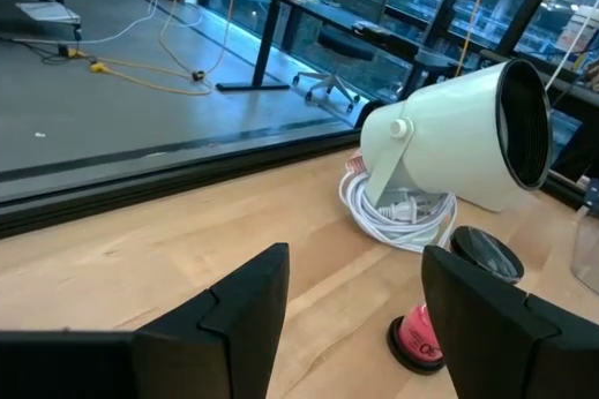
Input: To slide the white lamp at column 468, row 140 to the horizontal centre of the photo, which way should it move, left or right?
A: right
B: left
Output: B
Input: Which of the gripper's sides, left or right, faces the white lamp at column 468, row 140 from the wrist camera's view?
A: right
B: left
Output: A
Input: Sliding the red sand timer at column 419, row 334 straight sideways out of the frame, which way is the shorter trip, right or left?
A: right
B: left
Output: A
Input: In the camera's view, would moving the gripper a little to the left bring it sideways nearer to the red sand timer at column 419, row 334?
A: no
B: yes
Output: A
